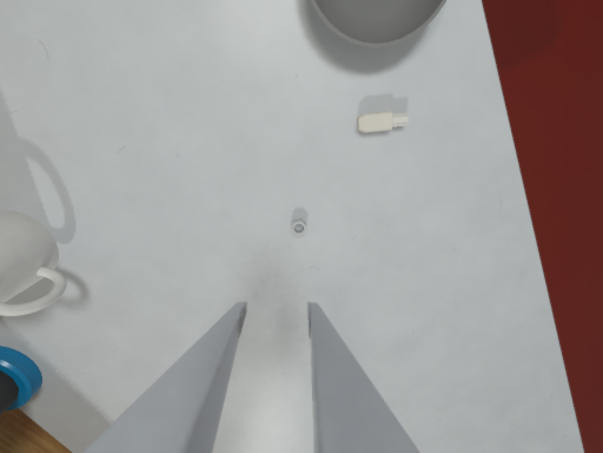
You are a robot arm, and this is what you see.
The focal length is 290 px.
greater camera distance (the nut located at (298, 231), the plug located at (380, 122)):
The nut.
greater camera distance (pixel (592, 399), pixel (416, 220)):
Pixel (592, 399).
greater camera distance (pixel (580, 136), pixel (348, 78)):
Pixel (580, 136).
